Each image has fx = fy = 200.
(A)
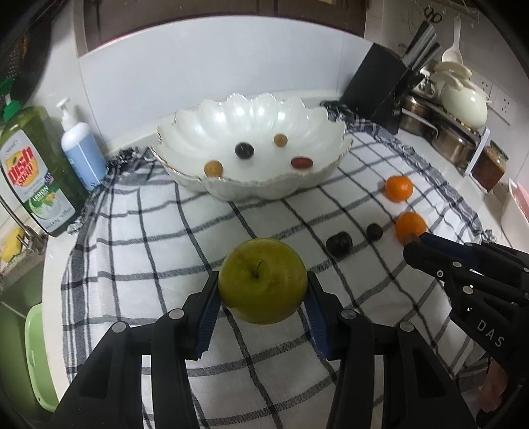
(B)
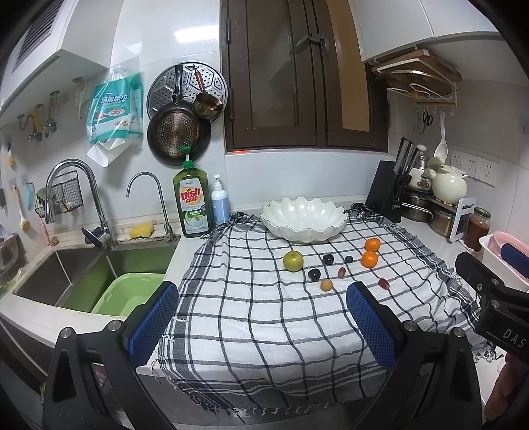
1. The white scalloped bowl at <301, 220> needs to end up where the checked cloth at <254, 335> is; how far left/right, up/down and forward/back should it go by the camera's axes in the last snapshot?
156 mm to the left, 204 mm down, 411 mm back.
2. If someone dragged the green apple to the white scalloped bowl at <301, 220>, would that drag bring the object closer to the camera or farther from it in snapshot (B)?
Farther.
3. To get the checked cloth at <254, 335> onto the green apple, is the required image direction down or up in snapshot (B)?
Up.
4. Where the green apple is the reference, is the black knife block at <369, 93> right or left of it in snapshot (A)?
Right.
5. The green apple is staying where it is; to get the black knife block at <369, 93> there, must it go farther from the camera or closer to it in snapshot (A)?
Closer.
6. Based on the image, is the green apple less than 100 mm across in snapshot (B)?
Yes.
